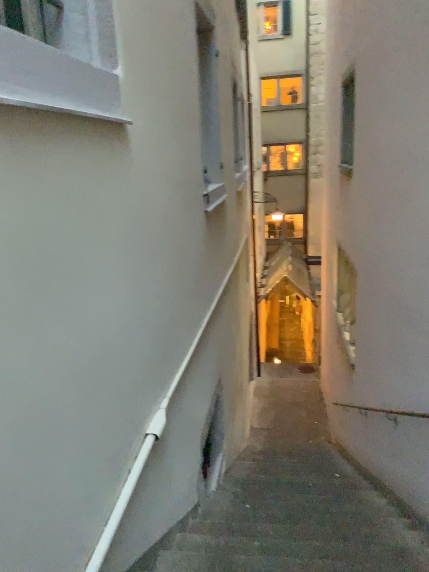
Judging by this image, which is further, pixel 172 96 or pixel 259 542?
pixel 172 96

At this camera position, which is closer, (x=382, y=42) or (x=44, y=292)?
(x=44, y=292)

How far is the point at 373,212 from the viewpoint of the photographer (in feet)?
14.4

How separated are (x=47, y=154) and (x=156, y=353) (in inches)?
59.8

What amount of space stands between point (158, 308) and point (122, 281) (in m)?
0.63

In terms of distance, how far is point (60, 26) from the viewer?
1780 millimetres

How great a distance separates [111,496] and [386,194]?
3.21 meters

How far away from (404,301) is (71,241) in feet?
9.57

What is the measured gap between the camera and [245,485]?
4.30m

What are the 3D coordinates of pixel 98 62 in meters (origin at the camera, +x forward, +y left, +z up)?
(1.92, 0.47, 0.88)

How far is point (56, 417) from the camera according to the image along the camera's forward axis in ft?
4.90

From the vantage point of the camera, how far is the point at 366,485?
437 centimetres

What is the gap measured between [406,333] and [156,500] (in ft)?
7.40

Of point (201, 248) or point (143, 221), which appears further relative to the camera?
point (201, 248)

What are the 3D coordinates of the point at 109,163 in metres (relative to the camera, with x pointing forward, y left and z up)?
(1.98, 0.43, 0.49)

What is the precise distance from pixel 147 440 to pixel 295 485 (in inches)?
92.1

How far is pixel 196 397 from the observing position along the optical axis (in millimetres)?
3760

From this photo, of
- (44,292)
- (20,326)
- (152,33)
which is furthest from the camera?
(152,33)

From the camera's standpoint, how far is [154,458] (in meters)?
2.66

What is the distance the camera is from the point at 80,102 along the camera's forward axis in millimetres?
1659

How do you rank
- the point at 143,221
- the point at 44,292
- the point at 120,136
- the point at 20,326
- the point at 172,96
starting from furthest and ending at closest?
1. the point at 172,96
2. the point at 143,221
3. the point at 120,136
4. the point at 44,292
5. the point at 20,326

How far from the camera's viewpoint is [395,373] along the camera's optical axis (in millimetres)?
3945

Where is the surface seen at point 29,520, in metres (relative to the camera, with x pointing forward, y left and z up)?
(1.35, 0.52, -0.69)
